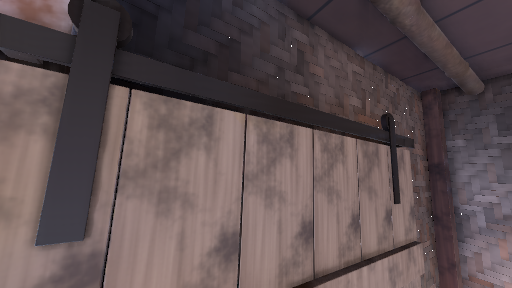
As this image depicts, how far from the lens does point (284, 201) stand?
31.5 cm

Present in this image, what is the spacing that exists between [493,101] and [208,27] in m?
1.178

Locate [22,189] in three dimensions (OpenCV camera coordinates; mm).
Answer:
(-203, 40, 164)

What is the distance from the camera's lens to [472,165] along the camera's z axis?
0.825m

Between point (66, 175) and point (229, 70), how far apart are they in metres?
0.308

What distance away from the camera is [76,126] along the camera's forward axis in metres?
0.184

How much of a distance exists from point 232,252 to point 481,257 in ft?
3.742

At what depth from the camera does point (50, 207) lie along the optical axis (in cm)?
16.9

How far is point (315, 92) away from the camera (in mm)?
529

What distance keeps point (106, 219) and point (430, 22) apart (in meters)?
0.778

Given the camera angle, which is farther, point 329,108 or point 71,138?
point 329,108

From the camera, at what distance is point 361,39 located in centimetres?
61.1

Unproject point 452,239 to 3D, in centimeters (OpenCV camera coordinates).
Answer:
(84.2, 40.9, 80.8)

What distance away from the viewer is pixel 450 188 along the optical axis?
86.0cm

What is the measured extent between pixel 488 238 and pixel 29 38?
139.1 cm

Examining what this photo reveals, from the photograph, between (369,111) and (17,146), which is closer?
(17,146)

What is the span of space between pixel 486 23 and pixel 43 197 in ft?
3.259

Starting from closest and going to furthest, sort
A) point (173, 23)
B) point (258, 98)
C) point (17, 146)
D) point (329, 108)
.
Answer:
point (17, 146), point (258, 98), point (173, 23), point (329, 108)

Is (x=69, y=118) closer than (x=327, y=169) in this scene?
Yes

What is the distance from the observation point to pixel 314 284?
0.314m

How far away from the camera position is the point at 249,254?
0.889 ft

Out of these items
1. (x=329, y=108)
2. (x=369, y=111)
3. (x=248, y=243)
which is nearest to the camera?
(x=248, y=243)

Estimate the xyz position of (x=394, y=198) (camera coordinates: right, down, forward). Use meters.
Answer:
(0.377, 0.148, 0.513)
